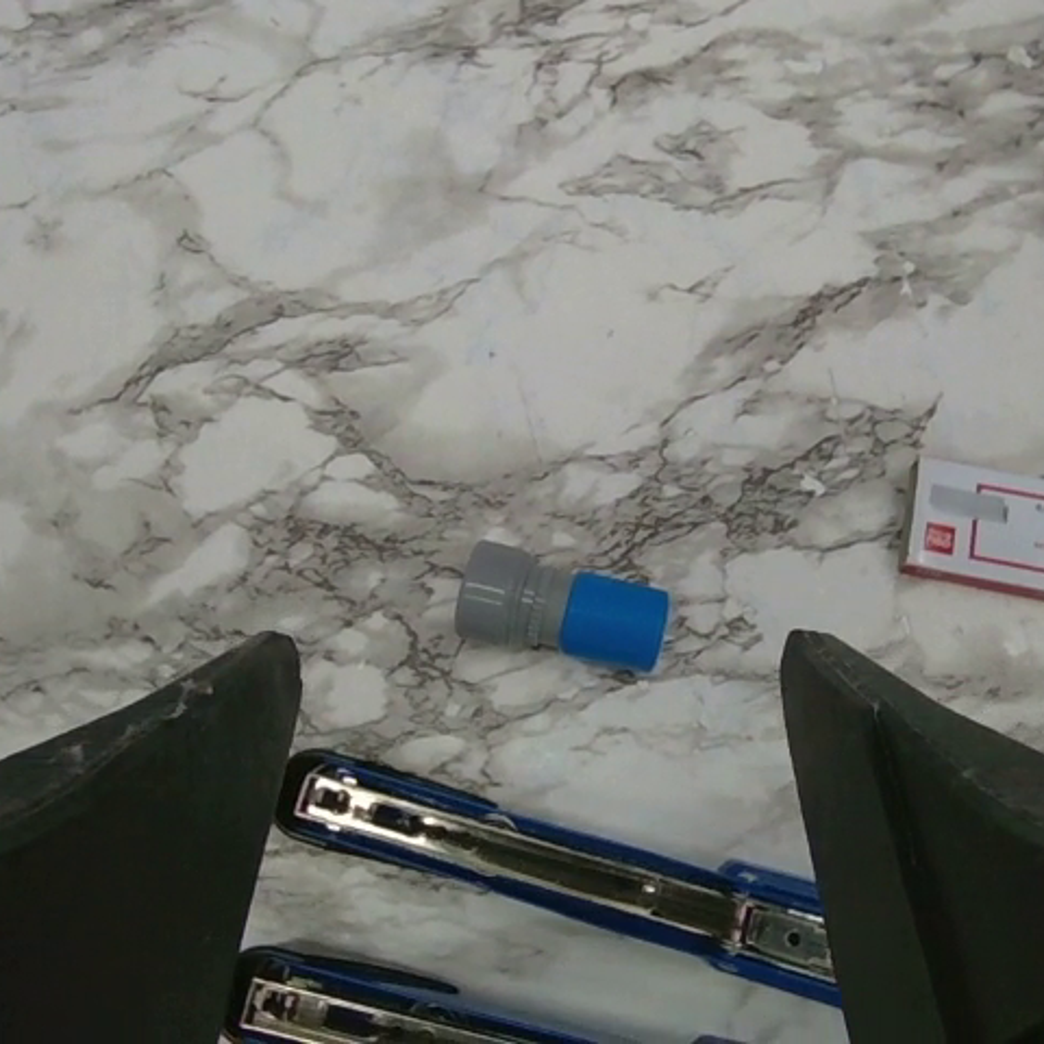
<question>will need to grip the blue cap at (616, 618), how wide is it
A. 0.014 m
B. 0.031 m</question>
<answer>B</answer>
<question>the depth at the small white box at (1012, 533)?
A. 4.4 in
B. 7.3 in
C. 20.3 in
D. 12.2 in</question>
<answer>D</answer>
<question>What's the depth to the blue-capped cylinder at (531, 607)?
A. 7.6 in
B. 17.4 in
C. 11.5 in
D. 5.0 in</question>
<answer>C</answer>
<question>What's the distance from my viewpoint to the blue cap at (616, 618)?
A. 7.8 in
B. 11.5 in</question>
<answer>B</answer>
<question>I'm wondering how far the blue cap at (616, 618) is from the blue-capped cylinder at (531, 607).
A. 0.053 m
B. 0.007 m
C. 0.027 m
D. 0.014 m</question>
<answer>C</answer>
